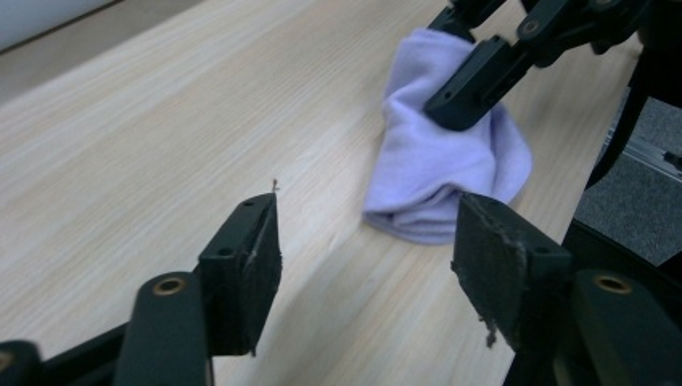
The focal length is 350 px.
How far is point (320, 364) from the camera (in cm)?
12.0
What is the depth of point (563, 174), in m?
0.178
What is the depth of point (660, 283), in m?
0.357
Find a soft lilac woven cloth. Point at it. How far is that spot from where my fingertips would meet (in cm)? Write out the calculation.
Where the fingertips would meet: pixel (370, 216), depth ~ 11.4 cm
Soft lilac woven cloth: pixel (436, 163), depth ~ 14.1 cm
Forward = object depth - fingertip depth = 14.1 - 11.4 = 2.7 cm
Right of the fingertips ~ 2.9 cm
Down from the fingertips ~ -2.0 cm
Total distance = sqrt(forward**2 + right**2 + down**2) = sqrt(2.7**2 + 2.9**2 + (-2.0)**2) = 4.4 cm
